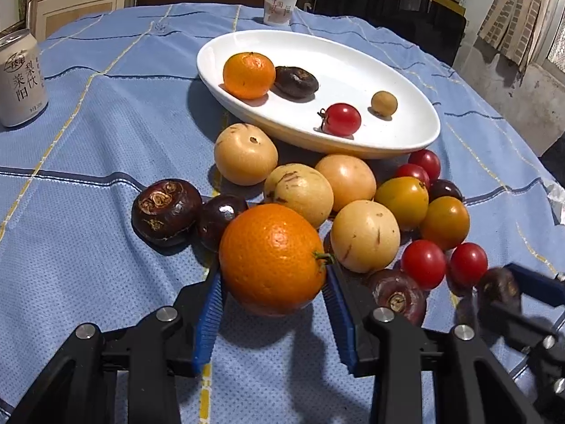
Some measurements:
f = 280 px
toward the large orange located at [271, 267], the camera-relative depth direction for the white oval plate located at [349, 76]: closer
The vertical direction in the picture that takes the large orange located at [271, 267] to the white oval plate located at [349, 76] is up.
